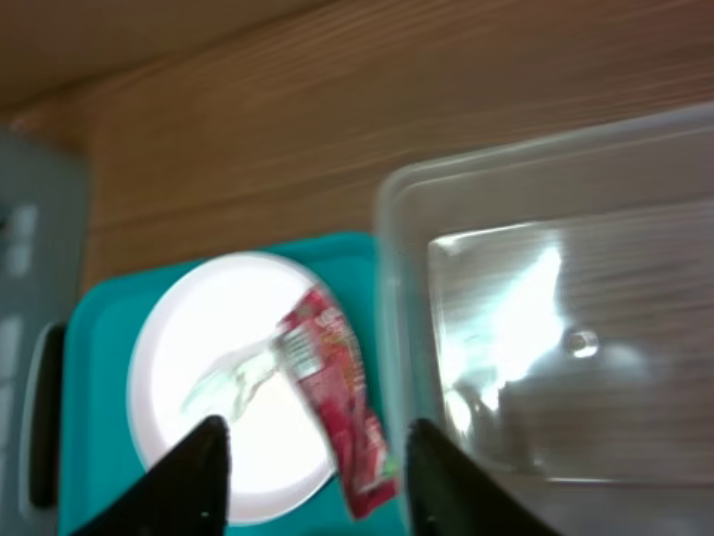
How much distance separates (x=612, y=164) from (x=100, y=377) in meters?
0.403

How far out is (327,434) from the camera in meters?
0.314

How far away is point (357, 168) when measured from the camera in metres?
0.372

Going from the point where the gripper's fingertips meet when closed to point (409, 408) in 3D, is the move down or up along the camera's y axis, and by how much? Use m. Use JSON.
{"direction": "down", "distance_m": 0.033}

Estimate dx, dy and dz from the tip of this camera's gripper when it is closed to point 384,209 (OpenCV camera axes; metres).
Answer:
(0.022, -0.065, 0.157)

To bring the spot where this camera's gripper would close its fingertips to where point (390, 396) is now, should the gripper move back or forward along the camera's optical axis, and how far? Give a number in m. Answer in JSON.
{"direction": "forward", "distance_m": 0.137}

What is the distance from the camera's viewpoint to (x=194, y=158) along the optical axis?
420mm

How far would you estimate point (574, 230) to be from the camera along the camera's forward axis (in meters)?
0.317

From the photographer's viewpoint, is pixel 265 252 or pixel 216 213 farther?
pixel 216 213

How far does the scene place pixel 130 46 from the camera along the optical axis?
0.434 meters

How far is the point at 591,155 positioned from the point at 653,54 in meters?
0.148

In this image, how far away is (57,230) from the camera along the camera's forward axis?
16.19 inches

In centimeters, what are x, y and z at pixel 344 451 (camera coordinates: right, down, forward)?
(-0.9, 11.7, 30.9)

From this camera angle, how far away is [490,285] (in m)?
0.324

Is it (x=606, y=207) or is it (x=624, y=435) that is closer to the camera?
(x=624, y=435)

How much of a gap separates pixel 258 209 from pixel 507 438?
0.807 ft

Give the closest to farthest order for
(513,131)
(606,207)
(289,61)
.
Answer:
(606,207), (513,131), (289,61)

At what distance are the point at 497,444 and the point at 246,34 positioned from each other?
1.288 ft

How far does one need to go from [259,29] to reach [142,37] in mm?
109

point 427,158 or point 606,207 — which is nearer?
point 606,207

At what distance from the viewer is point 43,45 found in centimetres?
41.9

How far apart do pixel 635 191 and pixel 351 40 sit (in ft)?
0.795

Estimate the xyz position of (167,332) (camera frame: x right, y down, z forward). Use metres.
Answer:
(-0.149, 0.051, 0.368)

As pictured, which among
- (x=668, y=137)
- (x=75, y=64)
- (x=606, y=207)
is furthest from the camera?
(x=75, y=64)

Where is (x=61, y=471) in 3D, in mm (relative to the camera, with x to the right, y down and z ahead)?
(-243, 167, 375)

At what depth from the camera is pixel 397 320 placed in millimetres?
240

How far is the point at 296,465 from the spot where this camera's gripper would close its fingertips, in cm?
25.6
